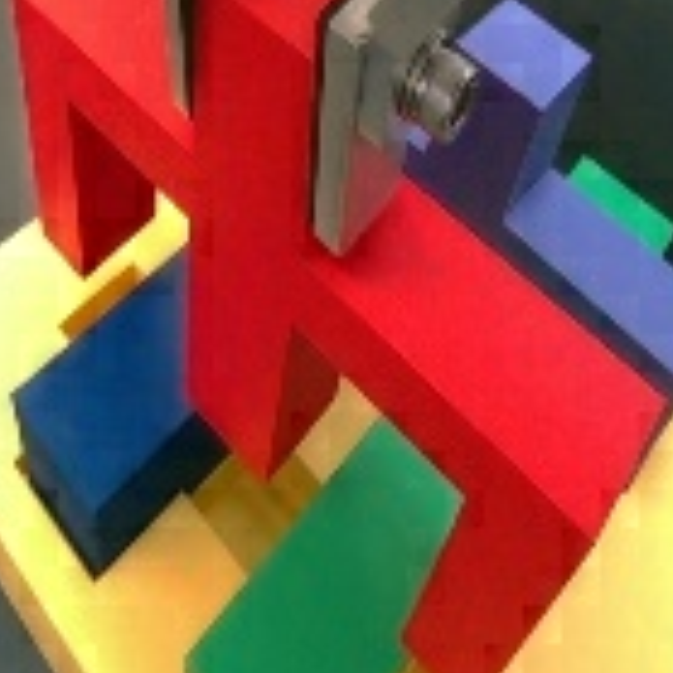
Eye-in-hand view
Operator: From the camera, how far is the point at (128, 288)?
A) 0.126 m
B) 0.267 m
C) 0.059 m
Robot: B
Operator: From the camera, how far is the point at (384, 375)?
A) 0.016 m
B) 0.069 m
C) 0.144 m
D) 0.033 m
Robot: C
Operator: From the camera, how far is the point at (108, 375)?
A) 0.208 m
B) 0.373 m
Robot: A
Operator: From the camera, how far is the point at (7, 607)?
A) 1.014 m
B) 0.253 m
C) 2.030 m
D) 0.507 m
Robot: B
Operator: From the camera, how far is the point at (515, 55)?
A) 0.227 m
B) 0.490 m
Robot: A
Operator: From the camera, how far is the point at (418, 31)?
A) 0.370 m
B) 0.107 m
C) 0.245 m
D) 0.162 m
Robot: B
